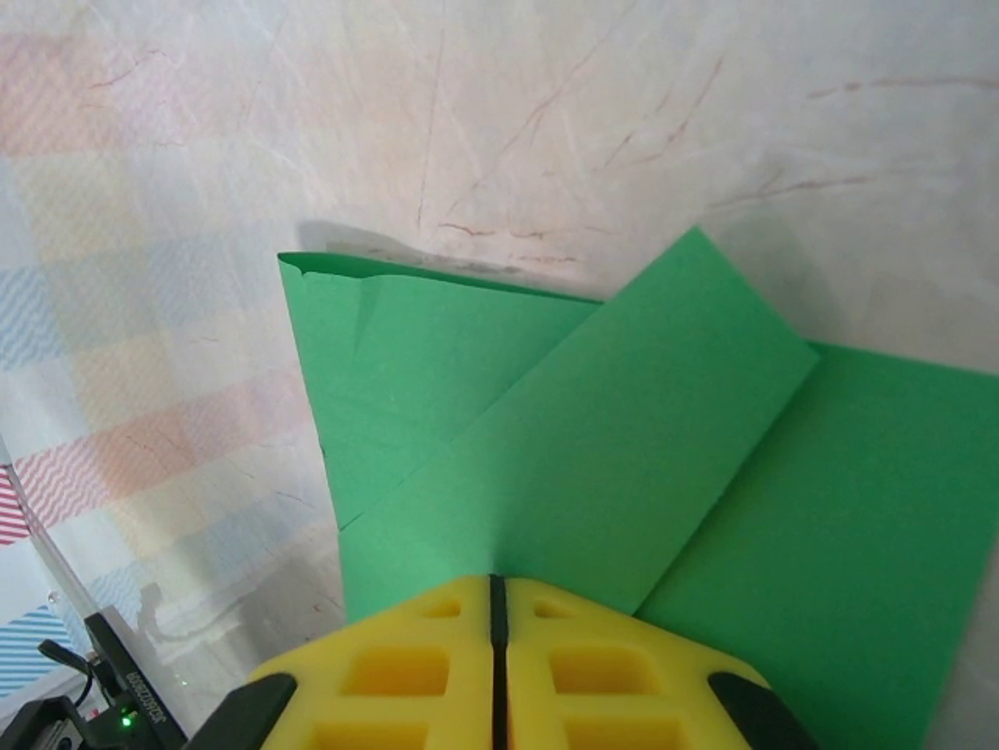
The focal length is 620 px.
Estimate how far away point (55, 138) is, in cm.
16.5
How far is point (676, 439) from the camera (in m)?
0.063
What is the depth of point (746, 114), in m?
0.049
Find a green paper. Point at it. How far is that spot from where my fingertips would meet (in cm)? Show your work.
Where the fingertips would meet: at (501, 608), depth: about 9.3 cm
Green paper: at (587, 475), depth: about 7.2 cm
Forward = object depth - fingertip depth = 7.2 - 9.3 = -2.1 cm
Right of the fingertips: about 1.0 cm
Down from the fingertips: about -2.3 cm
Total distance = sqrt(forward^2 + right^2 + down^2) = sqrt((-2.1)^2 + 1.0^2 + (-2.3)^2) = 3.3 cm
